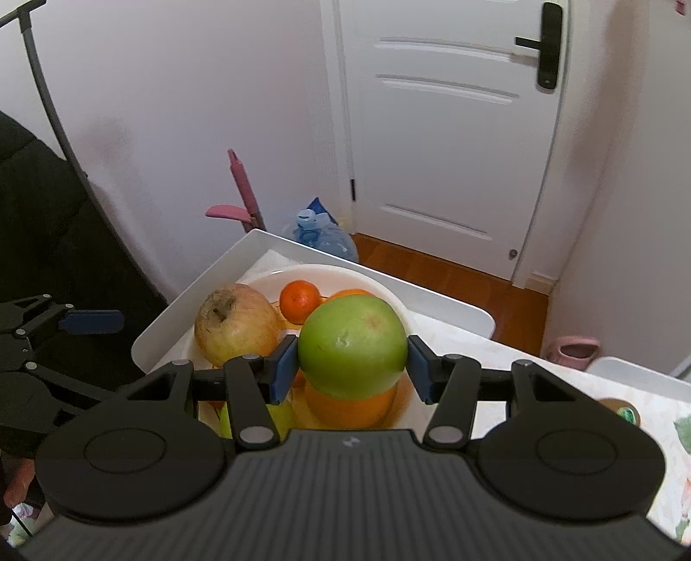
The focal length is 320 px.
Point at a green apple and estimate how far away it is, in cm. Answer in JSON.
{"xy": [353, 343], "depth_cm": 11.6}
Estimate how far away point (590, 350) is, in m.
0.501
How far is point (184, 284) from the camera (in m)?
0.814
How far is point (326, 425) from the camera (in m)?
0.203
